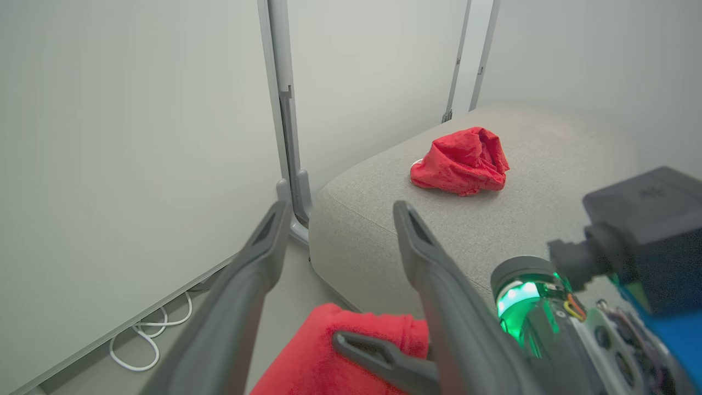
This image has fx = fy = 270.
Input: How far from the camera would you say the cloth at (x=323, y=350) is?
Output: 0.122 m
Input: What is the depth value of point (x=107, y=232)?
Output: 0.500 m
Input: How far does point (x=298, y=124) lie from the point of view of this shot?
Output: 0.767 m
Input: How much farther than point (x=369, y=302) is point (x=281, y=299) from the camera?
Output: 0.203 m
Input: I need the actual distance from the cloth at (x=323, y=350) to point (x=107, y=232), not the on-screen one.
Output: 0.598 m
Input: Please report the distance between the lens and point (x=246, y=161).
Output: 0.685 m
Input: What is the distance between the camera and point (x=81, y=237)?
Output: 0.471 m
